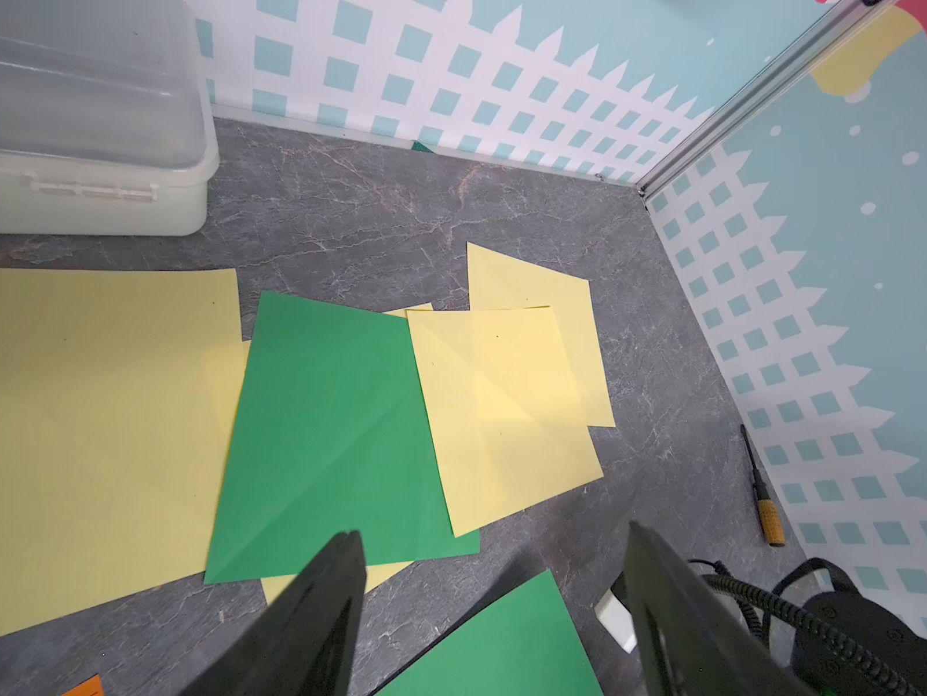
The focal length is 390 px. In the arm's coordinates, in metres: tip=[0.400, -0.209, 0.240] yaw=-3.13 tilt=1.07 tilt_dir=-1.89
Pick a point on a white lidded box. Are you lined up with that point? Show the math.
White lidded box: pixel (60, 120)
Going straight down, the gripper lands at: (322, 566)
Offset right in the image ≈ -0.176 m
Offset up in the image ≈ 0.177 m
Image right, in the arm's axes = (cos(yaw), sin(yaw)) = (cos(-3.13), sin(-3.13)) = (-1.000, -0.012)
Image up, in the arm's axes = (-sin(yaw), cos(yaw)) = (0.012, -1.000)
Move = offset right * image right + offset up * image up = -0.176 * (-1.000, -0.012) + 0.177 * (0.012, -1.000) = (0.178, -0.175) m
New position = tip + move = (0.400, -0.209) + (0.178, -0.175) = (0.578, -0.384) m
Distance to move = sqrt(0.178^2 + (-0.175)^2) = 0.250 m
Lined up (within 0.02 m)? 0.250 >= 0.02, so no
